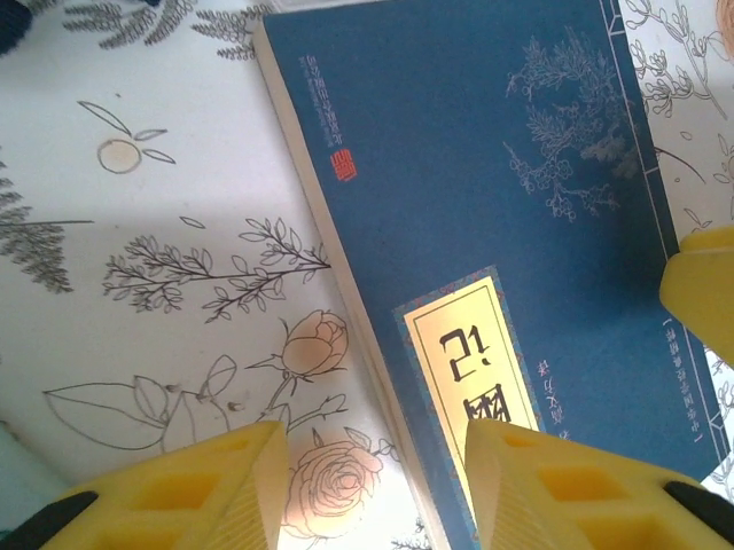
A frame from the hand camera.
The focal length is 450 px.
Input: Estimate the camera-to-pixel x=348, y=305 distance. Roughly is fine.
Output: About 12 centimeters.
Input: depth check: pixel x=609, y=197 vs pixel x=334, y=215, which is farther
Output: Pixel x=609, y=197.
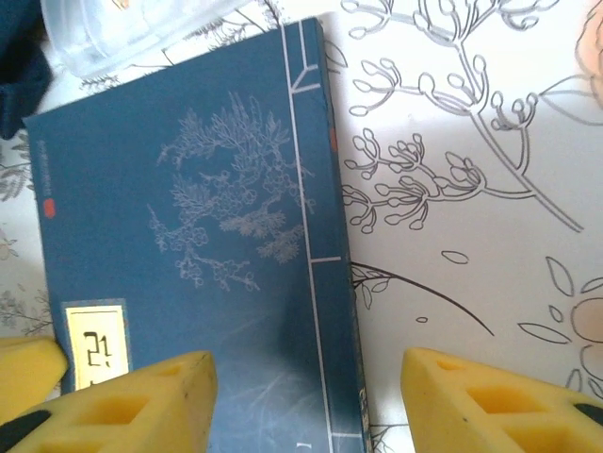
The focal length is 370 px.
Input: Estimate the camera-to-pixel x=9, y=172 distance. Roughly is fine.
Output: About 18 centimeters.
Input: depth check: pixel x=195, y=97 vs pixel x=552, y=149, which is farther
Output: Pixel x=195, y=97.
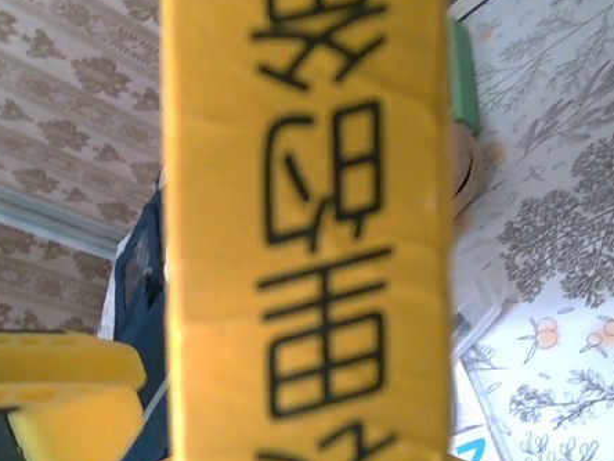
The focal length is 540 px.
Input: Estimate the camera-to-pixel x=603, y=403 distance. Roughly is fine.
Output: About 23 centimeters.
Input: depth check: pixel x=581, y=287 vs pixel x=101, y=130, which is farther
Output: Pixel x=101, y=130.
